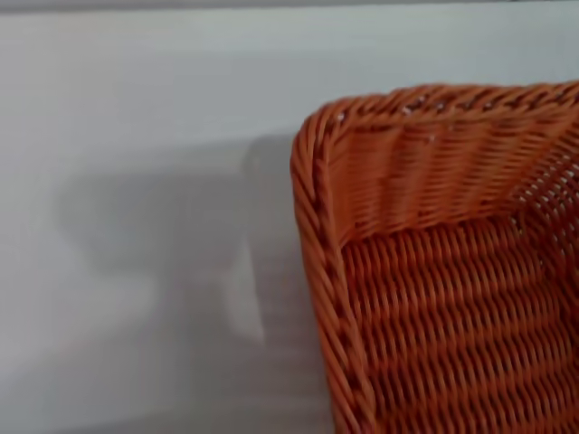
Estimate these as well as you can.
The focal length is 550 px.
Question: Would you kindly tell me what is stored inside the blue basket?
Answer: The basket is actually orange-brown rather than blue, and no contents are visible in the part that can be seen.

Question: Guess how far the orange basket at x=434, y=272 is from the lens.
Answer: ~327 mm

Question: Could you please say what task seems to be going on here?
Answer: The task isn't clear from this photo, which only shows part of an empty-looking container on a pale surface.

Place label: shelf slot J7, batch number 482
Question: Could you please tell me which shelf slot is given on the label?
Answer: Shelf slot J7.

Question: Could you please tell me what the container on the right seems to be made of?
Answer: It seems to be made of woven wicker or a wicker-like plastic.

